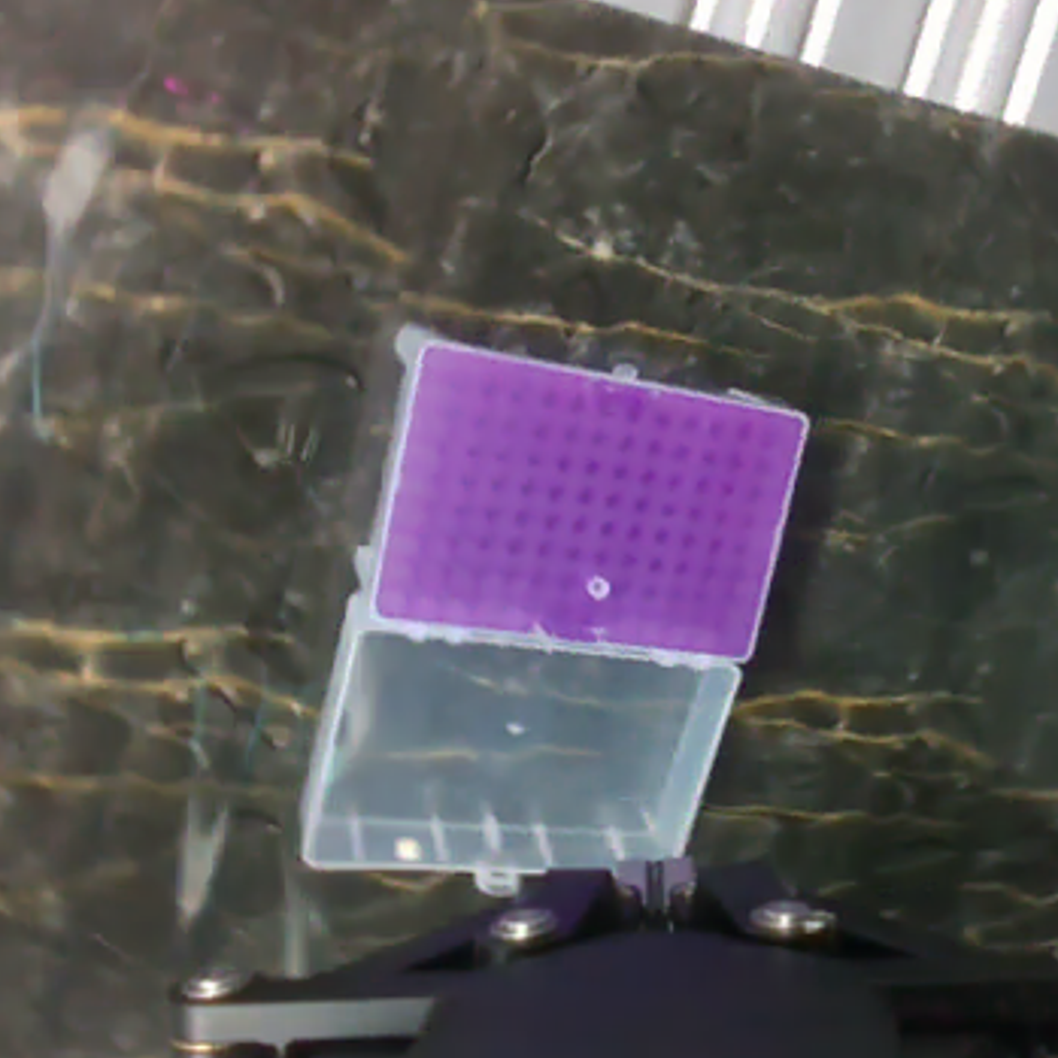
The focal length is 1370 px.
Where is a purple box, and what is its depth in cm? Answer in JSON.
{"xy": [589, 492], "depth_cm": 40.5}
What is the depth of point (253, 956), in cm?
45.2
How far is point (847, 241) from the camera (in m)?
0.460
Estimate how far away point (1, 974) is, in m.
0.427
